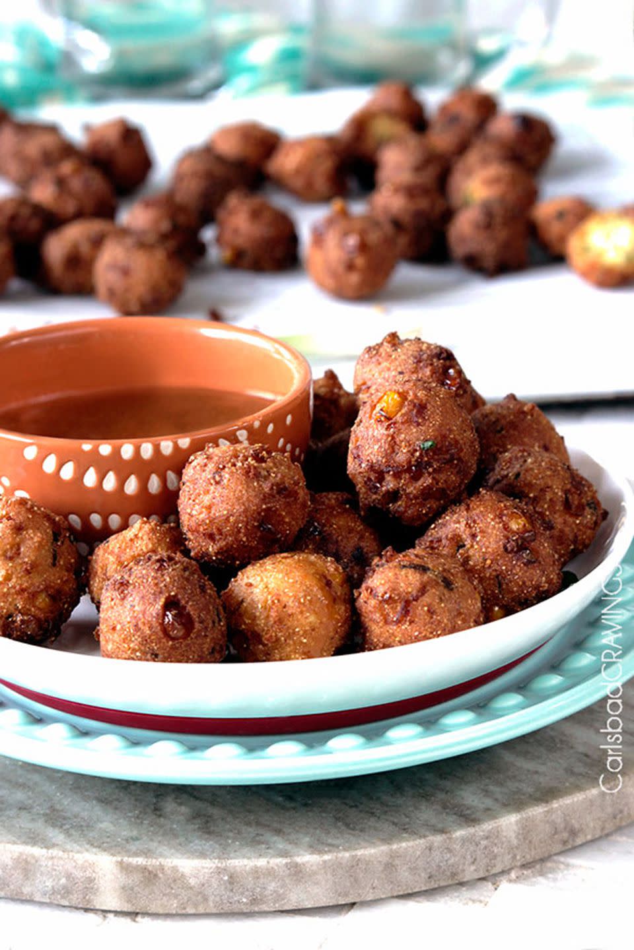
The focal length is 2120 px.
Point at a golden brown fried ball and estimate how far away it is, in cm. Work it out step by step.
Position in the image: (411, 451)
Opposite edges: (391, 516), (432, 384)
Span in pixels = sqrt((432 - 391)**2 + (516 - 384)**2) = 138 px
Actual span ~ 4.2 cm
Depth = focal length * actual span / span in pixels = 2120 * 4.2 / 138 = 64.5 cm
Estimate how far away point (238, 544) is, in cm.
63.5
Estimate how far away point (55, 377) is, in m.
0.739
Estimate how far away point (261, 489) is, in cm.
63.2
